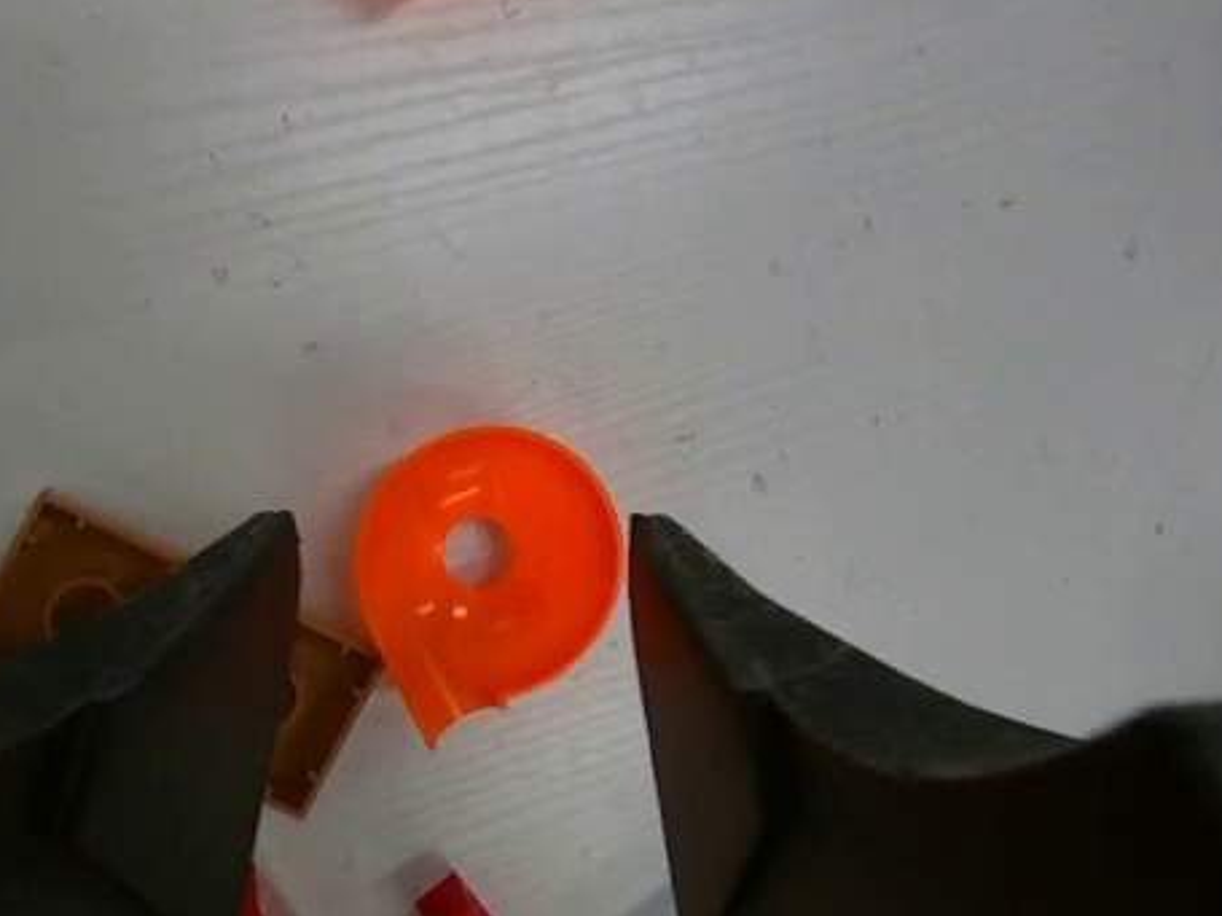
A gripper closing on the bright orange lego at (463, 646) needs an opening of about 4.8 cm.
